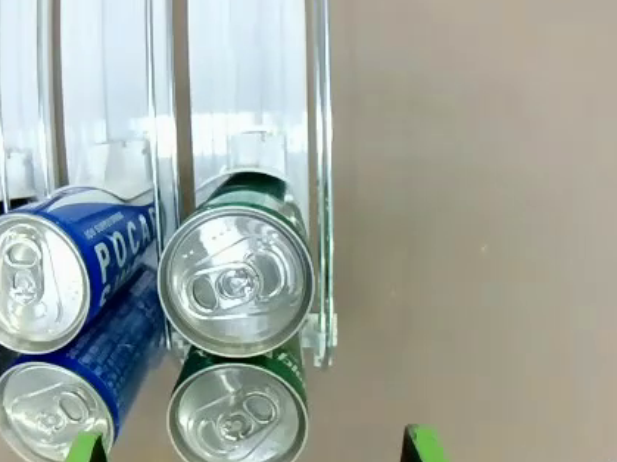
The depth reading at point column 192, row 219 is 16.8 cm.
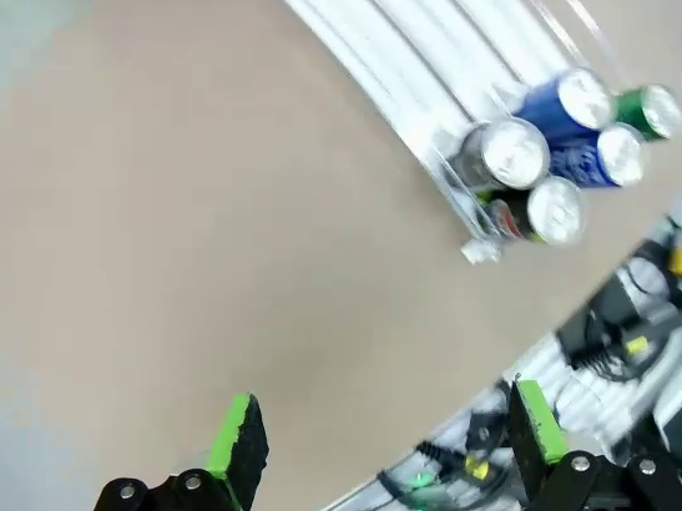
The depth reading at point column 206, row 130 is 41.0 cm.
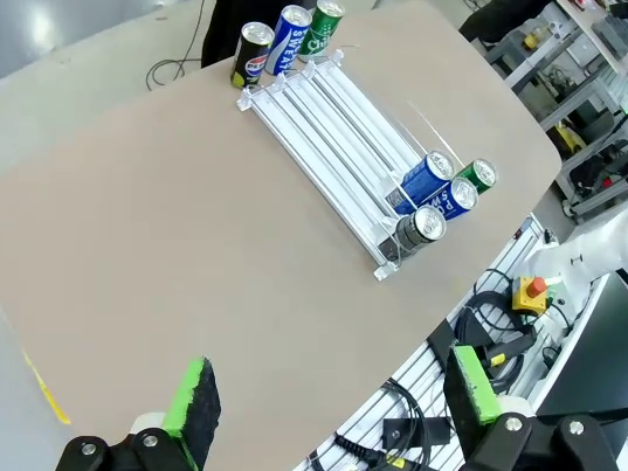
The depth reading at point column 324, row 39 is 71.9 cm.
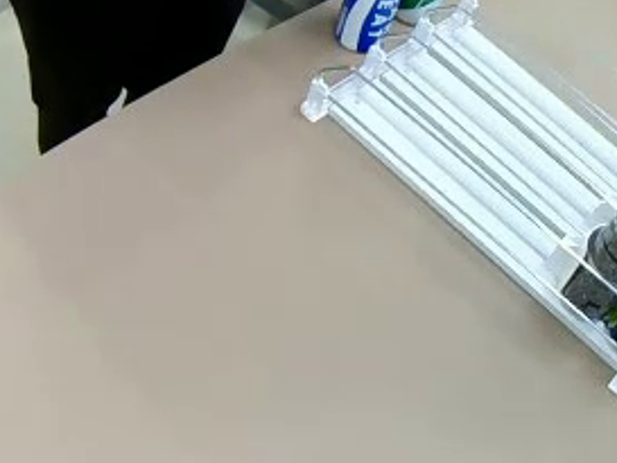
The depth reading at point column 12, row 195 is 63.0 cm.
